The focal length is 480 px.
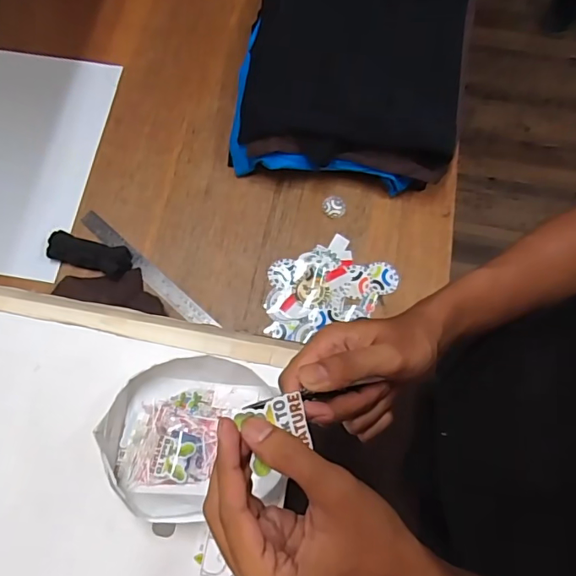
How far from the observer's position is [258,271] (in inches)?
30.28

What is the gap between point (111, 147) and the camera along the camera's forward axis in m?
0.81

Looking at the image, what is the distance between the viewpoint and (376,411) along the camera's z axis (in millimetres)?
337

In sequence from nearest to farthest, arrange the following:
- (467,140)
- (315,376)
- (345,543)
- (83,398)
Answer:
(345,543)
(315,376)
(83,398)
(467,140)

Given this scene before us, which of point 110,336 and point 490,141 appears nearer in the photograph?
point 110,336

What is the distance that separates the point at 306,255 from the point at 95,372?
363 millimetres

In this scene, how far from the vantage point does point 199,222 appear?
31.02 inches

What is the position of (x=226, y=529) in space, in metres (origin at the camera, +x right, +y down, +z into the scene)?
(-0.031, 0.124, 0.248)

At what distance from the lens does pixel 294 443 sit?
0.855 feet

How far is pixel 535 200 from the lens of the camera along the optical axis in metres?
1.68

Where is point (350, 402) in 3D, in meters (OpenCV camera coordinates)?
(0.042, 0.077, 0.324)

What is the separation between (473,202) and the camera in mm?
1685

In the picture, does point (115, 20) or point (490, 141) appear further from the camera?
point (490, 141)

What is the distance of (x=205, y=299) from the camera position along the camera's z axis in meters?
0.75

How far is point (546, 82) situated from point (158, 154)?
5.280ft

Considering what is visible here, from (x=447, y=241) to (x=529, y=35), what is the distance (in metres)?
1.58

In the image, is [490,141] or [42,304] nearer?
[42,304]

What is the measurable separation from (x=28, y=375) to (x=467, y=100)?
66.65 inches

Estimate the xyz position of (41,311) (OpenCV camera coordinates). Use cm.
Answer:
(-29.3, 2.8, 57.5)

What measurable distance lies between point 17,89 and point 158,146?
0.29 m

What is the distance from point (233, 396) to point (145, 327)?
0.440 feet

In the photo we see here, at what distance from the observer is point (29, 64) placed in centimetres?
86.7

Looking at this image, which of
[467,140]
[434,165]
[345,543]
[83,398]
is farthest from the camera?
[467,140]
